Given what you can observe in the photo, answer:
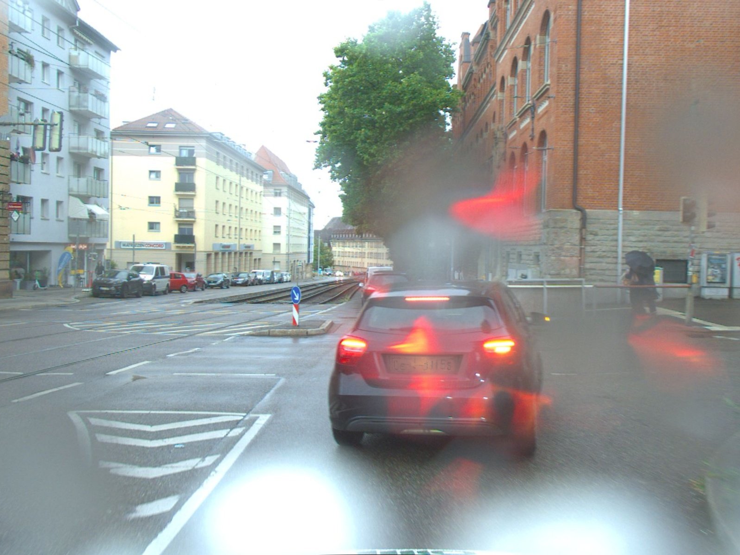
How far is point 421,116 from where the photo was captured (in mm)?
47764

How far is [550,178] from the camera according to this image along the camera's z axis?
26.1 m

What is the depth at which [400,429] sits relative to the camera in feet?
19.0

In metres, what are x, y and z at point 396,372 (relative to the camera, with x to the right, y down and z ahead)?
(0.21, 0.71, 5.84)

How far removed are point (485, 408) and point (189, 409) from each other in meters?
4.02

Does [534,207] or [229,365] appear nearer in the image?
[229,365]

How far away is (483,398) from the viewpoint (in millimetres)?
5690

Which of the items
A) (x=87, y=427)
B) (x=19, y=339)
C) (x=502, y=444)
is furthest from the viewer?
(x=19, y=339)

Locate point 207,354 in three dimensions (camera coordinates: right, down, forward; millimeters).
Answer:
(-3002, 1350, 13838)

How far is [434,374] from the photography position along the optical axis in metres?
5.83

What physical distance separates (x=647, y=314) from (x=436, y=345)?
15961mm

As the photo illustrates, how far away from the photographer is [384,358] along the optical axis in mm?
5938

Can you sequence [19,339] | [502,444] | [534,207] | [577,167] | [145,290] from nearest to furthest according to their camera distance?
[502,444]
[19,339]
[577,167]
[534,207]
[145,290]

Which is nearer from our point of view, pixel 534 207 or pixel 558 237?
pixel 558 237

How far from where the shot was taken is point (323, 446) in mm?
6071

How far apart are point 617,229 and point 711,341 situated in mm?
10959

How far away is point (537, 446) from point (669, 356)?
7.95 m

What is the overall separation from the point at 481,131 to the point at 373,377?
50.7 m

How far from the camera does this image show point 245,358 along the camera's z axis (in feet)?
43.8

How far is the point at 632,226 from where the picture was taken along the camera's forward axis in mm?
25149

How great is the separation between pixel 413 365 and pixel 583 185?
2081cm

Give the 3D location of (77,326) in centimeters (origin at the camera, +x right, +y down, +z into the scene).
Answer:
(-784, 126, 2014)

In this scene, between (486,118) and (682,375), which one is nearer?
(682,375)
